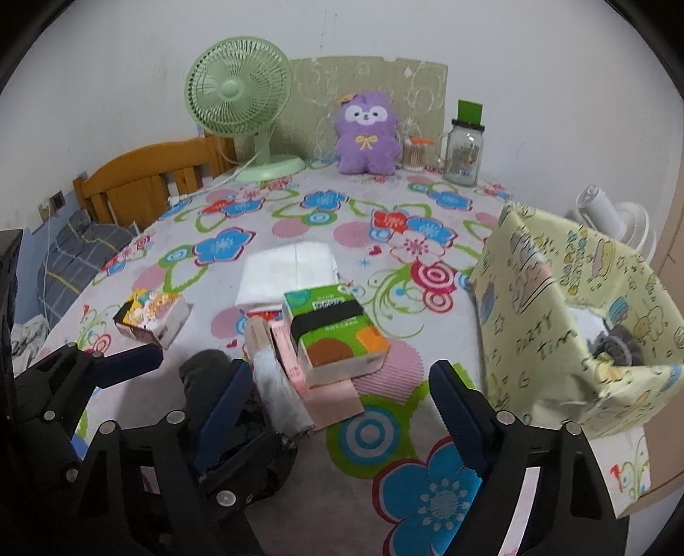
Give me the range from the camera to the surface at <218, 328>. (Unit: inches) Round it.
8
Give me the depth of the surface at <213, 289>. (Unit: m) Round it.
0.25
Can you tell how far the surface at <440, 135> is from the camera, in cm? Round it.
54
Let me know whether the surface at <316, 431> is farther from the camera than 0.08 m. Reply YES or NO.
YES
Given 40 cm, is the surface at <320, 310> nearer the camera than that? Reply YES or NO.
YES
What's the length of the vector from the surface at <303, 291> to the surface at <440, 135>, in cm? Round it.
59
